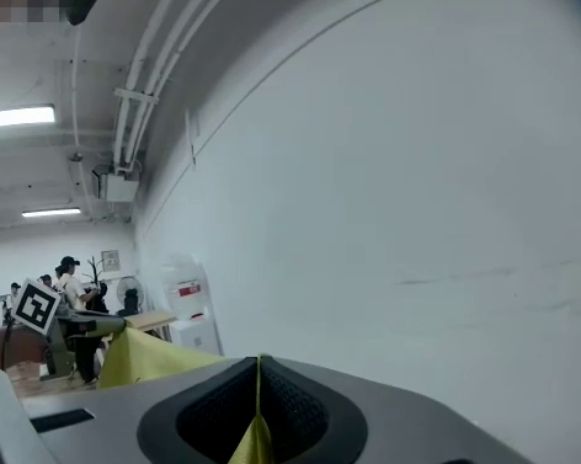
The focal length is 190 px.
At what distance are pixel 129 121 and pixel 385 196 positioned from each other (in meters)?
2.64

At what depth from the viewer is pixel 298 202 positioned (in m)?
0.74

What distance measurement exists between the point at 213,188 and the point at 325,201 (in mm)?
818

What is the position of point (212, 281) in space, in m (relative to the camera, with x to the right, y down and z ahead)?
(-0.545, 0.337, 1.190)

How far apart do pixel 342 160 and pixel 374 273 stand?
0.39 meters

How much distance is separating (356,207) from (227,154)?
0.85 m

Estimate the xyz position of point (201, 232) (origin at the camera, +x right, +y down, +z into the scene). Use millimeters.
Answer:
(-659, -13, 1288)

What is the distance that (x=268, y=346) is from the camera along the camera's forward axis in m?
0.84

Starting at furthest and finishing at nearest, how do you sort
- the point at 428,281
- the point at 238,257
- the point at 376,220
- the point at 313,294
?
the point at 238,257, the point at 313,294, the point at 376,220, the point at 428,281

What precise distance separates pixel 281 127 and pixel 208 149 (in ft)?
2.25

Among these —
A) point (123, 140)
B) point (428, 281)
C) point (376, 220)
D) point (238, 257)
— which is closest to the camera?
point (428, 281)

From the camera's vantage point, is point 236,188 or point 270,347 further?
point 236,188

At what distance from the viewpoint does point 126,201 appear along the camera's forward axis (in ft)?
8.67

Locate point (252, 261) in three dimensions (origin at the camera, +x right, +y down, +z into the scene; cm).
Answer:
(-18.9, 14.7, 91.4)

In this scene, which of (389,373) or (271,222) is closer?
(389,373)

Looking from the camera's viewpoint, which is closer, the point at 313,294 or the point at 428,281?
the point at 428,281

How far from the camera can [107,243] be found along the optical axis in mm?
3371

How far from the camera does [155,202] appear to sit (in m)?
2.17

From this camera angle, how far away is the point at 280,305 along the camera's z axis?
796 millimetres

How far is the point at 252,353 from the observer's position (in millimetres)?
915

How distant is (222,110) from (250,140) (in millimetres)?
470

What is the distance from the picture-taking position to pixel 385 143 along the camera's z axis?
0.54 m

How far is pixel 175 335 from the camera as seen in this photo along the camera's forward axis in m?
1.04
